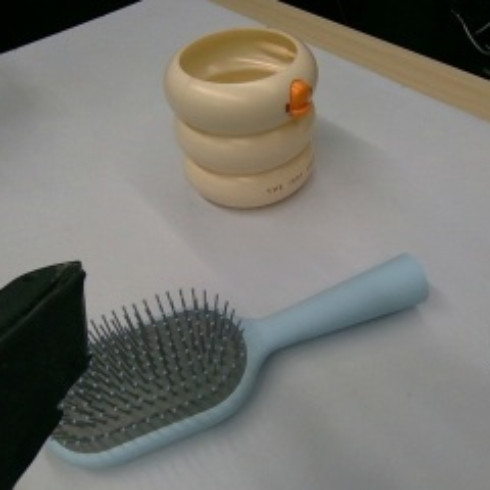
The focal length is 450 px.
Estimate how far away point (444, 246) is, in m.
0.294
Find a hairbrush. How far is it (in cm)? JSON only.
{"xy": [180, 354], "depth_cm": 23.6}
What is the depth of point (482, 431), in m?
0.215
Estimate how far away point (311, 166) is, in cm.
33.9
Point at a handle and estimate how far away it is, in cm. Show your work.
Location: (380, 290)
Endpoints: (258, 346), (424, 272)
Size in the image = √((424 - 258)² + (346 - 272)²) = 182 px
Physical size ≈ 10.3 cm
Depth = focal length × physical size / size in the image = 450 × 10.3 / 182 = 25.5 cm
